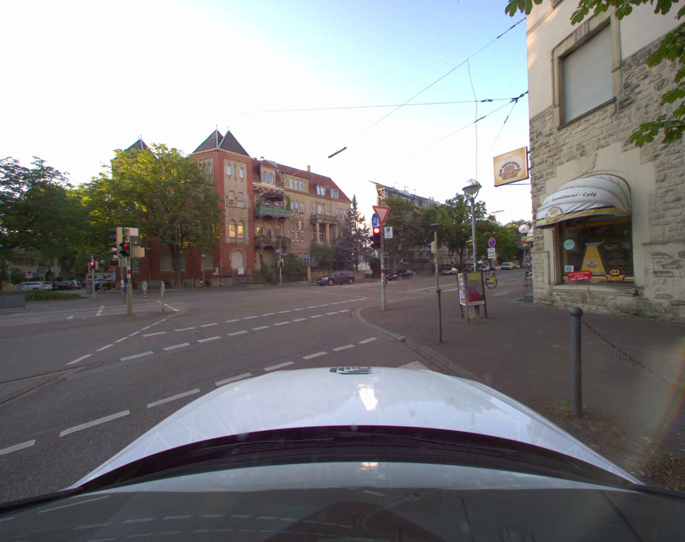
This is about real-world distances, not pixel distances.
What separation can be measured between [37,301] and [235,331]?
2387 cm

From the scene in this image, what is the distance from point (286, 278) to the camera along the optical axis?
32.3m

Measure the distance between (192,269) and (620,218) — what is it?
3776 centimetres

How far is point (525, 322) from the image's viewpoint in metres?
6.09

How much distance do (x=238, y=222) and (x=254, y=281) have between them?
870cm

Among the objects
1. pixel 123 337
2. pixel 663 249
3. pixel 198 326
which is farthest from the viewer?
pixel 198 326

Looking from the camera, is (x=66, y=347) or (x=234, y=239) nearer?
(x=66, y=347)

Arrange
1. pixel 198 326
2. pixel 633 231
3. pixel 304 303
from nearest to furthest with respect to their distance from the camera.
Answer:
pixel 633 231, pixel 198 326, pixel 304 303

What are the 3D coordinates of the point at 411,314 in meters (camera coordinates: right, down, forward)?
(2.11, 1.44, 8.41)

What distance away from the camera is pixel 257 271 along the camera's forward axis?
34.9 metres

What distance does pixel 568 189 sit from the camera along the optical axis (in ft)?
21.0

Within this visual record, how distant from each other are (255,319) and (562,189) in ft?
31.4

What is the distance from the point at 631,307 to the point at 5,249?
109ft

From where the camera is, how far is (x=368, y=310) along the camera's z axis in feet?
31.6

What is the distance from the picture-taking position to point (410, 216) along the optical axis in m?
39.4

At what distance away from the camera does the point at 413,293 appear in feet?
53.7

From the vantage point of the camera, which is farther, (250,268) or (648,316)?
(250,268)

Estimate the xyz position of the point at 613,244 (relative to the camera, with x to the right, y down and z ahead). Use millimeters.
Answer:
(7081, -642, 6826)

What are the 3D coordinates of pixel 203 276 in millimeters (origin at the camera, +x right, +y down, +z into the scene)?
(-18182, 908, 32311)

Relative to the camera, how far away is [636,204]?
583cm

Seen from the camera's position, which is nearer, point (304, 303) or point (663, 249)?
point (663, 249)

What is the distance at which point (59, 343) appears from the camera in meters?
6.24

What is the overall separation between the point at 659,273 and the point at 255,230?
35463 millimetres
